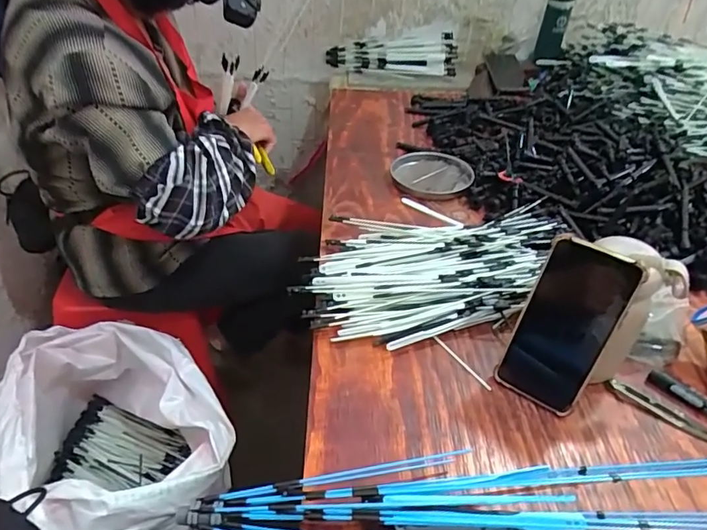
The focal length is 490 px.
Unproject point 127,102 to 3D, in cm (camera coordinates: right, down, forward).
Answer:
(-28.4, -20.4, 60.2)

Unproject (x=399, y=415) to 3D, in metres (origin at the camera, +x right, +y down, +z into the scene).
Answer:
(0.043, 0.145, 0.482)

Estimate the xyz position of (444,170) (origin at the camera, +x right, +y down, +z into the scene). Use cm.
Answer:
(15.2, -16.0, 85.0)

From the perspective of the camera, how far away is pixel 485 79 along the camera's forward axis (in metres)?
1.245

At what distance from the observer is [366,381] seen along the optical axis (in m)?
0.509

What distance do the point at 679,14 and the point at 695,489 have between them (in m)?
1.330

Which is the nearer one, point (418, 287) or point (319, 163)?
point (418, 287)

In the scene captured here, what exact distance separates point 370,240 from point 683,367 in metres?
0.376

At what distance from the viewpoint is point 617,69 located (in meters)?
1.094

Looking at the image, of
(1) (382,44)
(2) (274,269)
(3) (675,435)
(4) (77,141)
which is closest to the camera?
(3) (675,435)

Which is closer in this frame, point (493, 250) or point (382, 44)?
point (493, 250)

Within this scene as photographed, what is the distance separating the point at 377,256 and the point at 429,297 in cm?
9.1

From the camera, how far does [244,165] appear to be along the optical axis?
2.492 feet

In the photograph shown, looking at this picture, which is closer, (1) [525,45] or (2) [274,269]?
(2) [274,269]

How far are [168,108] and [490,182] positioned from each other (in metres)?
0.499

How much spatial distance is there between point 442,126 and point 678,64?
0.531m

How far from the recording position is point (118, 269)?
2.663 ft

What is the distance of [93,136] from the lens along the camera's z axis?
603 millimetres

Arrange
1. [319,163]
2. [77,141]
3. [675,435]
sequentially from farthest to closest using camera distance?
[319,163] → [77,141] → [675,435]

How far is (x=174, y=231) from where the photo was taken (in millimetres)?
660

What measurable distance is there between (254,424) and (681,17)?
1.534 m

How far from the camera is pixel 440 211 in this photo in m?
0.771

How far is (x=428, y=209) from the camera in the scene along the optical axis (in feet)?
2.504
